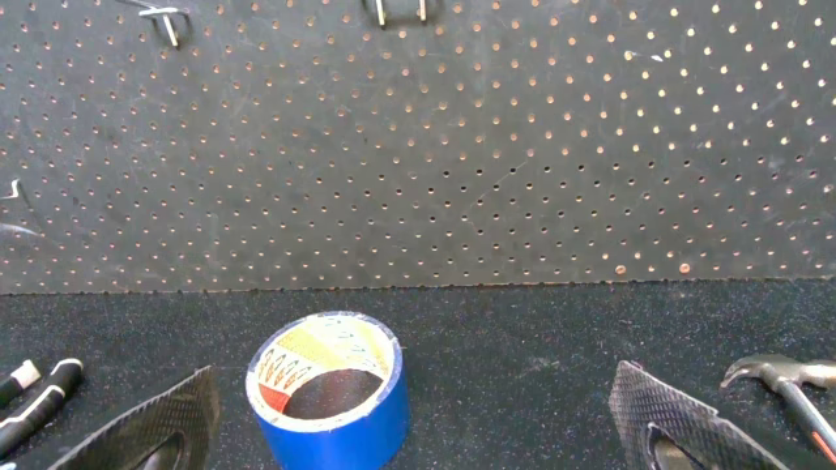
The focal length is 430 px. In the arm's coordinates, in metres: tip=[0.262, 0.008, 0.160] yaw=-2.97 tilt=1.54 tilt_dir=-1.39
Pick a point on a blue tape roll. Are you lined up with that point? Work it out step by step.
Blue tape roll: pixel (353, 441)
Where the gripper would land, going straight down: below the picture
Offset right in the picture ≈ -0.044 m
Offset up in the picture ≈ 0.064 m
Picture right, in the arm's axes = (cos(yaw), sin(yaw)) = (cos(-2.97), sin(-2.97)) = (-0.985, -0.171)
Picture up, in the arm's axes = (-sin(yaw), cos(yaw)) = (0.171, -0.985)
Move = offset right * picture right + offset up * picture up = -0.044 * (-0.985, -0.171) + 0.064 * (0.171, -0.985) = (0.054, -0.056) m
New position = tip + move = (0.262, 0.008) + (0.054, -0.056) = (0.316, -0.048) m
Distance to move = sqrt(0.054^2 + (-0.056)^2) = 0.078 m
Lined up (within 0.02 m)? 0.078 >= 0.02, so no
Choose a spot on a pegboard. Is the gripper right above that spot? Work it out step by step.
Pegboard: pixel (532, 141)
Where the gripper would land, going straight down: below the picture
Offset right in the picture ≈ 0.078 m
Offset up in the picture ≈ 0.240 m
Picture right, in the arm's axes = (cos(yaw), sin(yaw)) = (cos(-2.97), sin(-2.97)) = (-0.985, -0.171)
Picture up, in the arm's axes = (-sin(yaw), cos(yaw)) = (0.171, -0.985)
Move = offset right * picture right + offset up * picture up = 0.078 * (-0.985, -0.171) + 0.240 * (0.171, -0.985) = (-0.036, -0.250) m
New position = tip + move = (0.262, 0.008) + (-0.036, -0.250) = (0.226, -0.242) m
Distance to move = sqrt((-0.036)^2 + (-0.250)^2) = 0.253 m
Lined up (within 0.02 m)? 0.253 >= 0.02, so no
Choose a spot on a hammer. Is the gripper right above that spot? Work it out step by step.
Hammer: pixel (781, 372)
Where the gripper would land, going straight down: below the picture
Offset right in the picture ≈ 0.205 m
Offset up in the picture ≈ 0.114 m
Picture right, in the arm's axes = (cos(yaw), sin(yaw)) = (cos(-2.97), sin(-2.97)) = (-0.985, -0.171)
Picture up, in the arm's axes = (-sin(yaw), cos(yaw)) = (0.171, -0.985)
Move = offset right * picture right + offset up * picture up = 0.205 * (-0.985, -0.171) + 0.114 * (0.171, -0.985) = (-0.182, -0.147) m
New position = tip + move = (0.262, 0.008) + (-0.182, -0.147) = (0.080, -0.139) m
Distance to move = sqrt((-0.182)^2 + (-0.147)^2) = 0.234 m
Lined up (within 0.02 m)? 0.234 >= 0.02, so no
